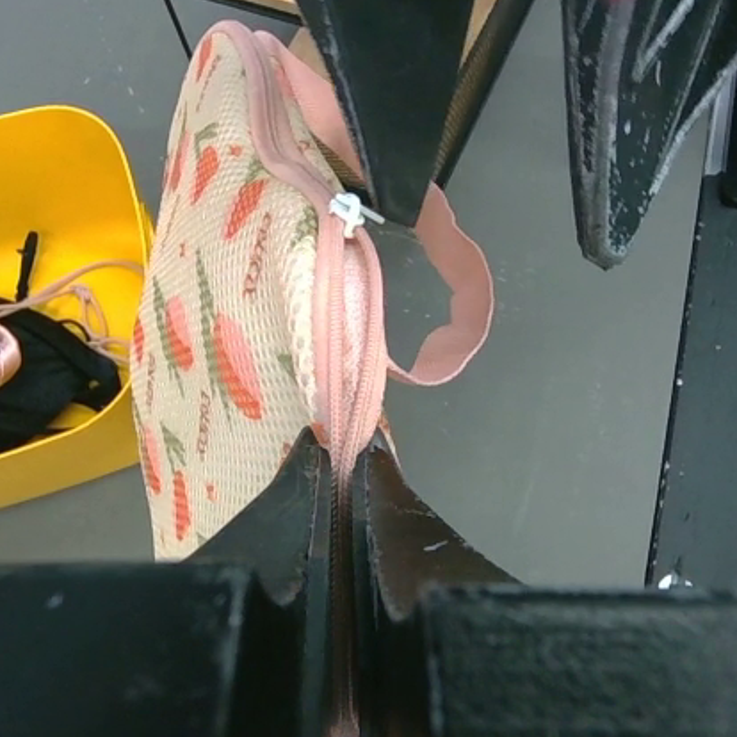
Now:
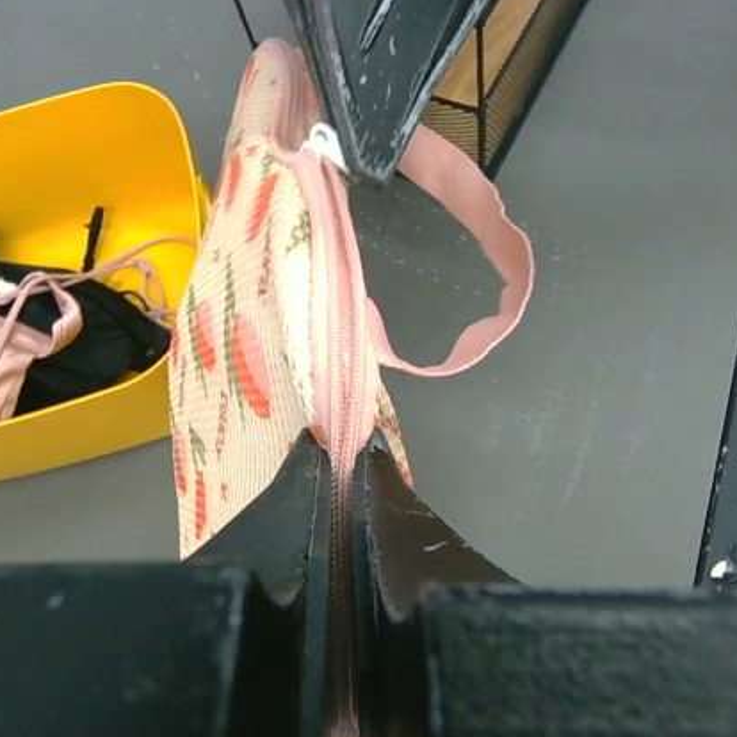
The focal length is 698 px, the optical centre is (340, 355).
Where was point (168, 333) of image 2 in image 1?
[111, 360]
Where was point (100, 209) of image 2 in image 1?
[34, 233]
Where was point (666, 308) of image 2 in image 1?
[608, 329]
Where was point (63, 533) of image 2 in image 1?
hidden
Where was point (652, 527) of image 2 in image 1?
[602, 545]
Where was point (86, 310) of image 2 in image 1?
[24, 343]
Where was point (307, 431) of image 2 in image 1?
moved
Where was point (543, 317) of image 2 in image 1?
[491, 339]
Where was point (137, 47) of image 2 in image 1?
[66, 59]
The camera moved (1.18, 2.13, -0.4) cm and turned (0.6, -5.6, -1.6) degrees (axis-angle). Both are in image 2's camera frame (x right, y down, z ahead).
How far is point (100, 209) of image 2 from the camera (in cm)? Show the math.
Match in image 1: (34, 233)
Lens distortion: small
Without the rotation = (34, 233) rotated by (-0.6, 5.6, 1.6) degrees = (116, 238)
Disparity in y = 238 - 209 = 29 px
Pixels from centre = 238 - 355 = -117 px
Depth = (focal length * move down - pixels from centre * move ahead) / disparity = (698 * 2.13 - (-117) * (-0.4)) / 29 = (1486.74 - 46.8) / 29 = 1439.94 / 29 = 49.7 cm
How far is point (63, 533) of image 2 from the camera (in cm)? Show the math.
Match in image 1: hidden, so can't triangulate
Estimated depth ≈ 45.2 cm
